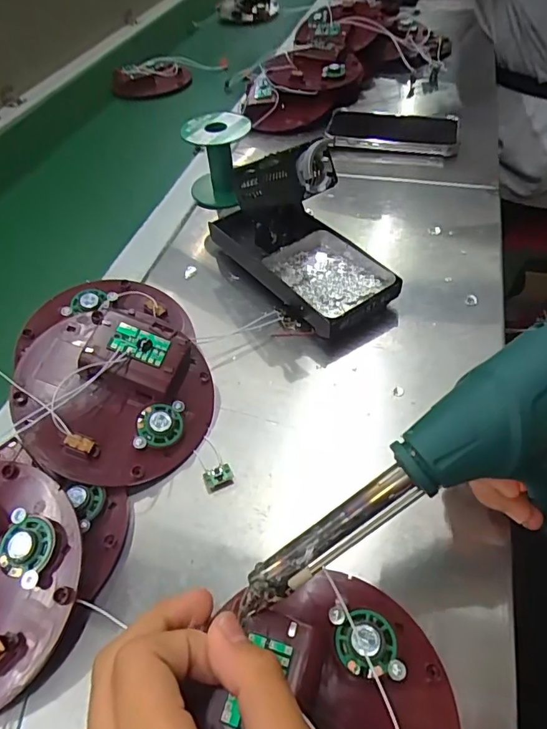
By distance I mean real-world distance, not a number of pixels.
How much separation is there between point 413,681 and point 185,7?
3.499ft

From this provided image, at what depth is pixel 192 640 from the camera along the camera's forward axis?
200mm

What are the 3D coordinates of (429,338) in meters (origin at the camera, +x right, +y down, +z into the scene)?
(0.117, -0.019, 0.363)

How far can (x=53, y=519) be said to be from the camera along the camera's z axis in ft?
0.83

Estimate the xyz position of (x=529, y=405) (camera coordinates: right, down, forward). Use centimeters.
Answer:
(9.9, 1.6, 18.6)

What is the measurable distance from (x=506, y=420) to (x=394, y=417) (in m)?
0.13

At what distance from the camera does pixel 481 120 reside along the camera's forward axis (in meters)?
0.80

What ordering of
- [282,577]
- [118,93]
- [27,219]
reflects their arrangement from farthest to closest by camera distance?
[27,219]
[118,93]
[282,577]

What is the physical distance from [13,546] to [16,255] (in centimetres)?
101.7

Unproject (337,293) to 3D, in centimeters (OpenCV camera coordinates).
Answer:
(5.1, -5.6, 37.9)

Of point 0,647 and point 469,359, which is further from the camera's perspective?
point 469,359

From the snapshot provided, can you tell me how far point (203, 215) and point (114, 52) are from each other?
0.53 meters

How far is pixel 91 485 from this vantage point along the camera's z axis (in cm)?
28.2

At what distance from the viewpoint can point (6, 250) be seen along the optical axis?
1.07 meters

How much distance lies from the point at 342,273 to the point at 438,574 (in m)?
0.24

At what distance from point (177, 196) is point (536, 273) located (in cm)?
123.2

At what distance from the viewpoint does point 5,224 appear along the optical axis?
3.412 feet

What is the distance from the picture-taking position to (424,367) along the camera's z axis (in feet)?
1.13

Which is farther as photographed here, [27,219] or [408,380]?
[27,219]

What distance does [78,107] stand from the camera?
2.883 ft

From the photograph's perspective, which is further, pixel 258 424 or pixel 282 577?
pixel 258 424

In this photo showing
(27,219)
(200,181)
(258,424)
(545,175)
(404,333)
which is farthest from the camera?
(27,219)

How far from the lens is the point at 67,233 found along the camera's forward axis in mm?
1113
